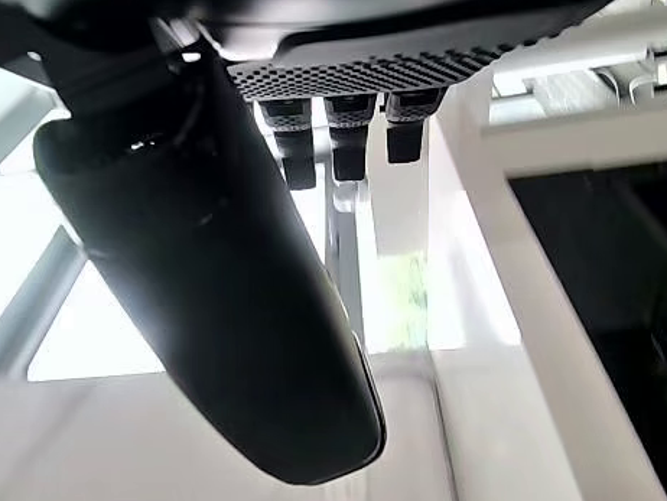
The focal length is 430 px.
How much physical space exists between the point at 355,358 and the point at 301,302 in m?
0.019

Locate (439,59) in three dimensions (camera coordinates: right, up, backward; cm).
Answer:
(1.6, 3.0, -6.8)

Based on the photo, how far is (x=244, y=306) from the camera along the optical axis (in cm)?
6.5

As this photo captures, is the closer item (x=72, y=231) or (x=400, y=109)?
(x=72, y=231)

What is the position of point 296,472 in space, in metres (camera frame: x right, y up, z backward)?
(-0.007, -0.041, -0.083)

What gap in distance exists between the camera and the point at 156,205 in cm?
5.5

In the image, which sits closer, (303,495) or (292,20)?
(292,20)

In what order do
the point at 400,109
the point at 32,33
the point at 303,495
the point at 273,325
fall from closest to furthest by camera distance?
1. the point at 32,33
2. the point at 273,325
3. the point at 400,109
4. the point at 303,495

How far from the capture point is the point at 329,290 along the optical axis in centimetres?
7.3

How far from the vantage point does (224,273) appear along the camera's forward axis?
0.062m

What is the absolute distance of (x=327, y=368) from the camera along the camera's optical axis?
0.073 m

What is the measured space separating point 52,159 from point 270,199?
28mm

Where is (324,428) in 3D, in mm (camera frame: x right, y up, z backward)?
(-2, -32, -79)

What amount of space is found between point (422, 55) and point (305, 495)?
80.9cm

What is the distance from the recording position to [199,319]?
6.4cm

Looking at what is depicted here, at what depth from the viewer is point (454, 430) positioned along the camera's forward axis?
759 millimetres

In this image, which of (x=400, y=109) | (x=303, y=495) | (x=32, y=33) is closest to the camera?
(x=32, y=33)

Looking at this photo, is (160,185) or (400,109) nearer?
(160,185)

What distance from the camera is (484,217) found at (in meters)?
0.387

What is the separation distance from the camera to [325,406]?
0.077 m

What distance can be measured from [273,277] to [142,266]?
0.019m

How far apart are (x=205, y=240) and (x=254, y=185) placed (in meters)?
0.010
